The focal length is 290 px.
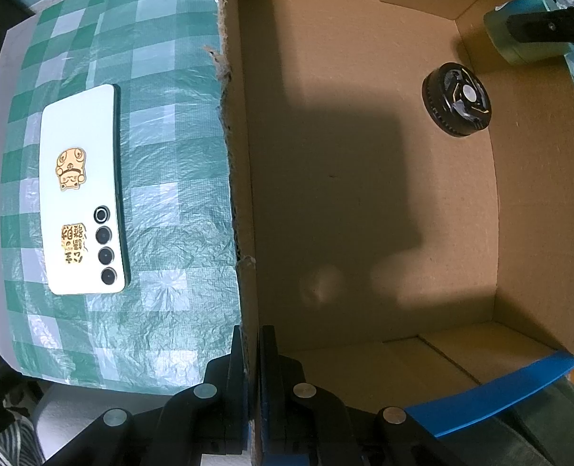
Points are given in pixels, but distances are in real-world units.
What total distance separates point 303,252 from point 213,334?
86mm

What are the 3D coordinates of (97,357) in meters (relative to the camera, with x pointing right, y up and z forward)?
(-0.151, -0.099, 0.181)

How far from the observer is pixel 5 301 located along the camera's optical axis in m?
0.168

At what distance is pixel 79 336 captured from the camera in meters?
0.179

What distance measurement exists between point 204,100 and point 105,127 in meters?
0.076

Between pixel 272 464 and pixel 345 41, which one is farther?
pixel 345 41

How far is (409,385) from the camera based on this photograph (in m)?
0.143

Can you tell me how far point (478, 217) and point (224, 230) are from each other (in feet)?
0.686

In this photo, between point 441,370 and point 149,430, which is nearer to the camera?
point 149,430

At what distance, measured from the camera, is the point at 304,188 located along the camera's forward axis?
0.194m

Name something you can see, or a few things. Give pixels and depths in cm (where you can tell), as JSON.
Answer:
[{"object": "open cardboard box", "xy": [536, 204]}, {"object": "white phone", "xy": [86, 190], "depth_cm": 17.3}, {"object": "green checked tablecloth", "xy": [167, 176], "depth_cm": 18.5}]

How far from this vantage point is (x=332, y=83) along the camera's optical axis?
7.62 inches

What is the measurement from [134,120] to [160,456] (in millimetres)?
207

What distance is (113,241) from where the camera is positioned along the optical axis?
17.7cm

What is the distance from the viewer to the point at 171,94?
18.3 cm

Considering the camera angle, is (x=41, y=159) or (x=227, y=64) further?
(x=41, y=159)

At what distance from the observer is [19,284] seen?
0.171 m

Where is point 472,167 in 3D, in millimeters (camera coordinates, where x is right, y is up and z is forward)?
(161, 58, 210)
